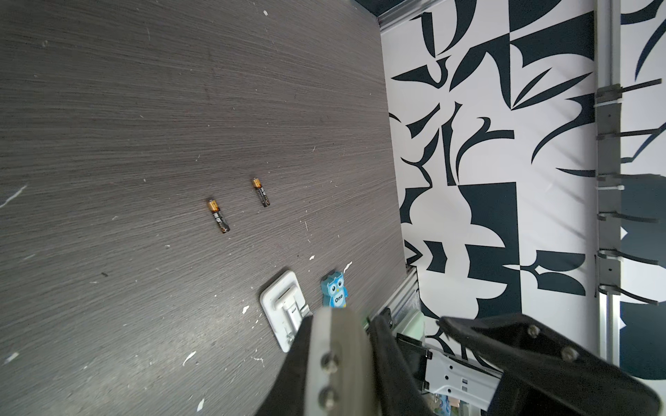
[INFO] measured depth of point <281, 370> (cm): 7
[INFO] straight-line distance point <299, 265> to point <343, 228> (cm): 13
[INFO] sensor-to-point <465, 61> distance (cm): 60
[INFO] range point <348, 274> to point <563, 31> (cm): 66
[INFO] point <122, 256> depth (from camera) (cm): 23
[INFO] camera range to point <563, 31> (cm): 48
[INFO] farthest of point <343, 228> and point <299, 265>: point <343, 228>
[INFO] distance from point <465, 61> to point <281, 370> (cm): 73
